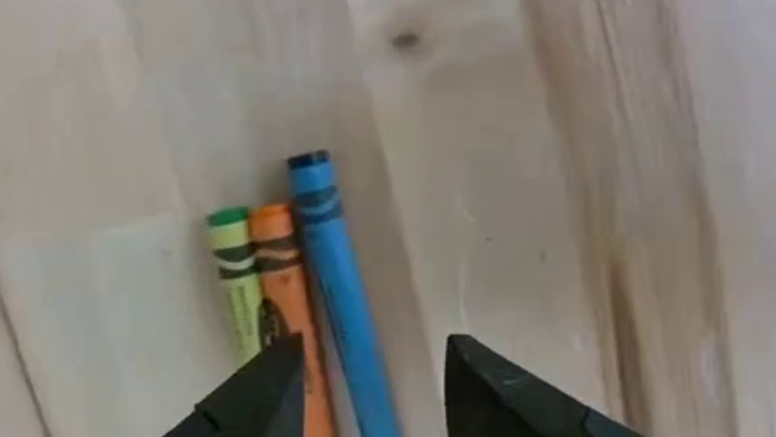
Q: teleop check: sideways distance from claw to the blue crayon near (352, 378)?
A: 0.5cm left
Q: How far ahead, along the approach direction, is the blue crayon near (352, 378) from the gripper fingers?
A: 0.9cm
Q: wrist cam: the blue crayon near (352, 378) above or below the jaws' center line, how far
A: 0.8cm down
